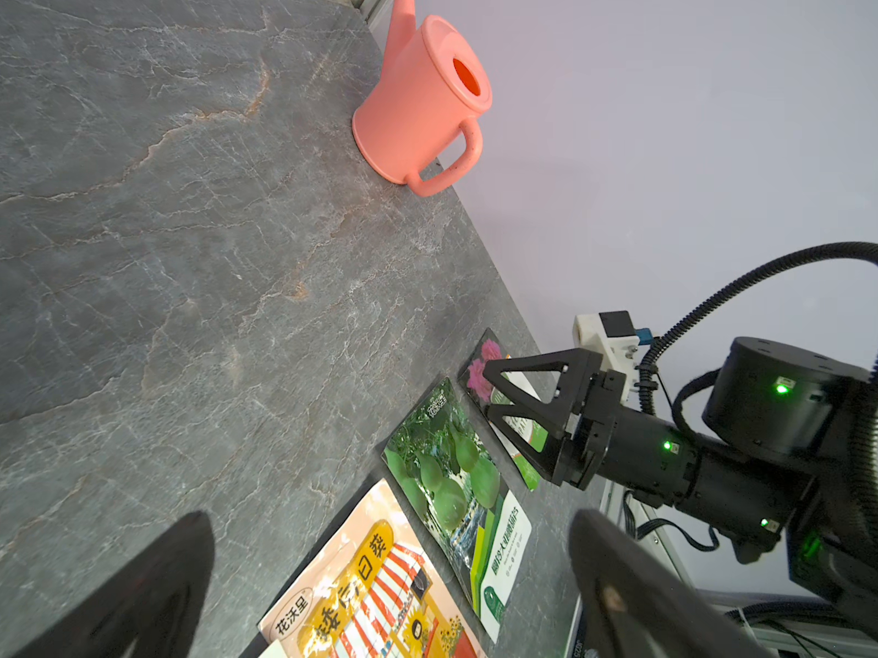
How far in front of the tool tip does the packet seen at (436, 457) sit along the gripper's axis, ignoring sideways offset? Answer in inches.
Something like 7.2in.
Is the target, the packet seen at (436, 457), left or right of where the fingers are?
I'm going with right.
